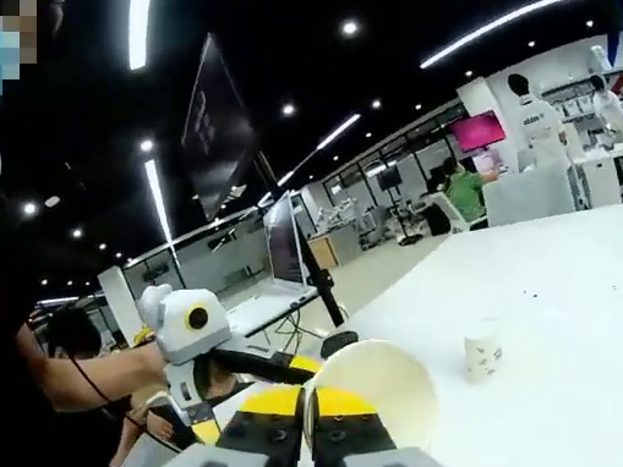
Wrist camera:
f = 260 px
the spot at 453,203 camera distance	2.0 m
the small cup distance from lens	0.3 m
